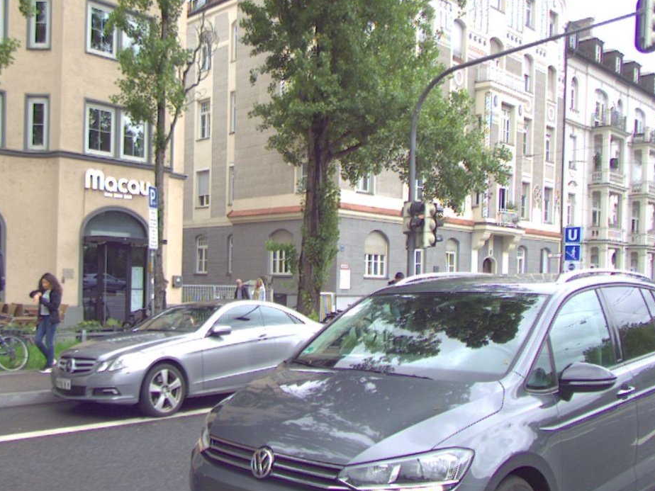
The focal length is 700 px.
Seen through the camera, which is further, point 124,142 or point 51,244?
point 124,142

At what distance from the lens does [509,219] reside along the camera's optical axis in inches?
1616

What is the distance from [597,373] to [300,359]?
1708mm

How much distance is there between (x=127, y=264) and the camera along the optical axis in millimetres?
21723

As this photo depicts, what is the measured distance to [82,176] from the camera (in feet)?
67.5

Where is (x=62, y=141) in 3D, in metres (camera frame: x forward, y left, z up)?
(20.09, 7.86, 3.00)

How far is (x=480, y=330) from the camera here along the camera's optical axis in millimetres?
6522

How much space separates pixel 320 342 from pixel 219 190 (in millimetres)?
34457

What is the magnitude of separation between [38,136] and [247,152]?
52.3ft

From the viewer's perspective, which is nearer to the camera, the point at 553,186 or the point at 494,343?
the point at 494,343

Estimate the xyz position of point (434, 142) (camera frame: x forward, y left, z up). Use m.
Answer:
(15.07, -2.08, 2.00)

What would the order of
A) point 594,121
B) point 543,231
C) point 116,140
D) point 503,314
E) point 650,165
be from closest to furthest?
point 503,314 → point 116,140 → point 543,231 → point 594,121 → point 650,165

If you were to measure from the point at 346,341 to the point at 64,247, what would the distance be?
17048 millimetres

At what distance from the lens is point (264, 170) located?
3480 cm

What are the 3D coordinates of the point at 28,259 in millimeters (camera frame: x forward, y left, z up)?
(19975, 8931, -382)

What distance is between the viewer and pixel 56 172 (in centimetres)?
2000

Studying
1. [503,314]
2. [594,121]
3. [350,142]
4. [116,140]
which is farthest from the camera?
[594,121]

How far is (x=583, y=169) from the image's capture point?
5157 centimetres

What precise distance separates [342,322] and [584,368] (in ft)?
5.08

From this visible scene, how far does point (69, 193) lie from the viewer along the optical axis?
20.2 metres

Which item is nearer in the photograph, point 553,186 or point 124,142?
point 124,142

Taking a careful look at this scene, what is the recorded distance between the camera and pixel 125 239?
21.1m

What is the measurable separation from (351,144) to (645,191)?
45323 mm
